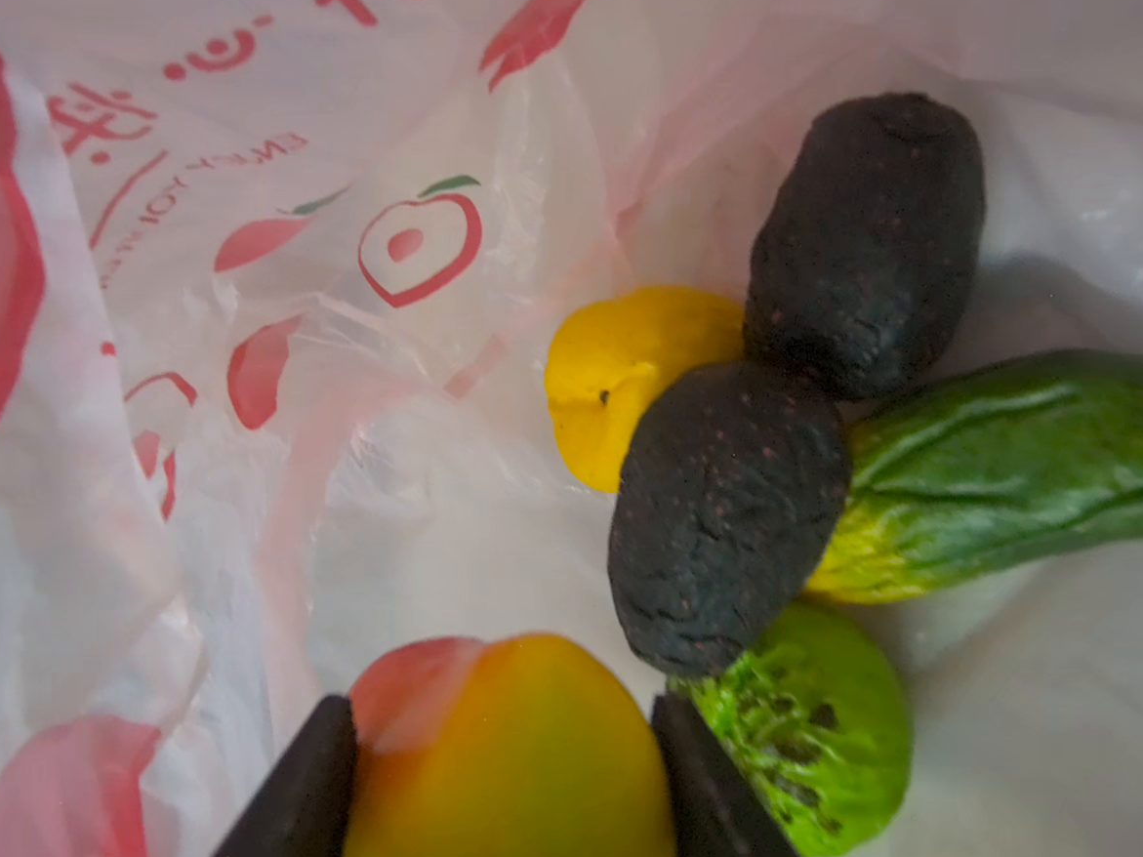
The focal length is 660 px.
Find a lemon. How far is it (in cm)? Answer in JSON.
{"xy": [640, 339], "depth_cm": 22.2}
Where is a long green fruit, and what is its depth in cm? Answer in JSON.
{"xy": [1077, 449], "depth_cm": 14.9}
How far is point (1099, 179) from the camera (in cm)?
16.5
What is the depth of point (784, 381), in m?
0.172
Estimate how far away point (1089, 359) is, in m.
0.155
